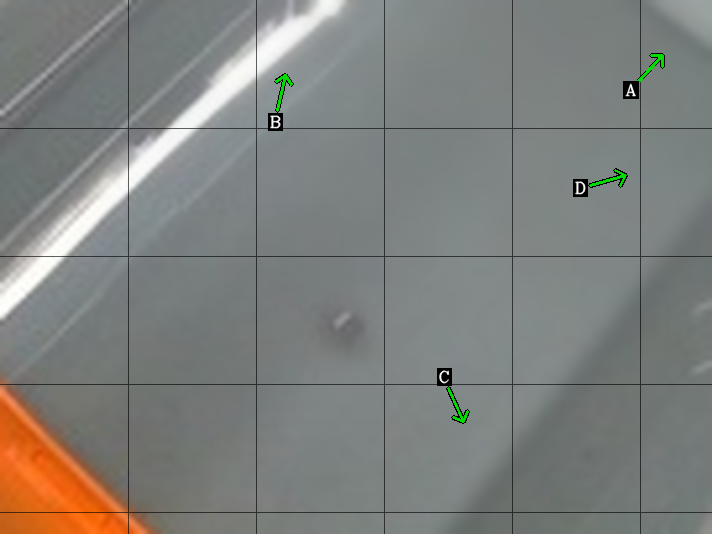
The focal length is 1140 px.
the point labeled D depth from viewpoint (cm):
26.4
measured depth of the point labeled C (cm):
23.7
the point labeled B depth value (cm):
25.2
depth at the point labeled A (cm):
27.8
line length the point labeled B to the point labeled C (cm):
8.3
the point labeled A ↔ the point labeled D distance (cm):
3.4
